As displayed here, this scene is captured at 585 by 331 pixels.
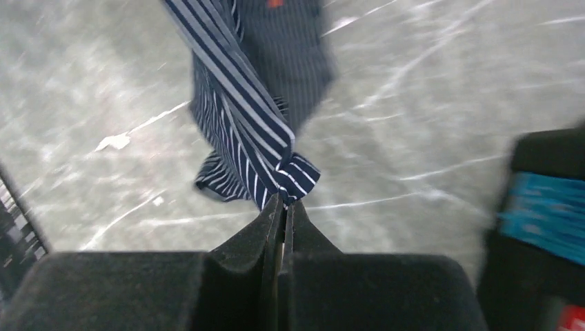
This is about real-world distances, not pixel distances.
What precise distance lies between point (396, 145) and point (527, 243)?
0.161 m

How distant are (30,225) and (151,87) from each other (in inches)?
8.29

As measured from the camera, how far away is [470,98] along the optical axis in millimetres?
362

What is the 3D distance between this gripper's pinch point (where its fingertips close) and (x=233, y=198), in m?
0.211

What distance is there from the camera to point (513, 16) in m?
0.358

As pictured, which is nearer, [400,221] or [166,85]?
[166,85]

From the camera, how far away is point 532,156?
12.15 inches

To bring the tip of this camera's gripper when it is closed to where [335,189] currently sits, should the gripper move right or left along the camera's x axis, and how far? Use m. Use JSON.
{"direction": "right", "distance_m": 0.051}

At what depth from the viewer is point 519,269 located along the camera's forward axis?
0.298 meters

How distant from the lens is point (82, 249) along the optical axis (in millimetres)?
343

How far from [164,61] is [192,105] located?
0.058 meters

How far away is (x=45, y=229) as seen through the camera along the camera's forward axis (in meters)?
0.339

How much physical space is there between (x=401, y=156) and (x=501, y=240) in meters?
0.144

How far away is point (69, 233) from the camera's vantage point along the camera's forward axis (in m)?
0.341

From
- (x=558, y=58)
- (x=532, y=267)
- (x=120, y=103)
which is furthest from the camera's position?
(x=558, y=58)

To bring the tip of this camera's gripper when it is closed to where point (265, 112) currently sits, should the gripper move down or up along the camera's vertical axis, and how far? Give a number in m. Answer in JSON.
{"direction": "up", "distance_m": 0.049}

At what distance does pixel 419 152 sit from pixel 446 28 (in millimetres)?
151

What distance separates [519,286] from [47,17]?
0.569 meters

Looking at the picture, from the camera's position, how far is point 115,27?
329 millimetres

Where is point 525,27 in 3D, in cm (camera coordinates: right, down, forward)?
(27.6, -16.6, 36.0)

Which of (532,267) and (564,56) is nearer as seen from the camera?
(532,267)

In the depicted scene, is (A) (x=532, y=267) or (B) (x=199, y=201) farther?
(B) (x=199, y=201)

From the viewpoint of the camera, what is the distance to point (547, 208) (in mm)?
270

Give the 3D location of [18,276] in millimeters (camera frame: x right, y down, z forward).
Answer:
(-319, 129, 339)

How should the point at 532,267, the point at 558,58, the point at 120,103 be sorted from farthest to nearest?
the point at 558,58
the point at 120,103
the point at 532,267

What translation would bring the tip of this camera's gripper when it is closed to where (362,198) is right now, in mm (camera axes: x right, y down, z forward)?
(84, 23, 212)

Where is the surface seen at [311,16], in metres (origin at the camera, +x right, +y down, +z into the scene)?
(0.015, -0.168, 0.341)
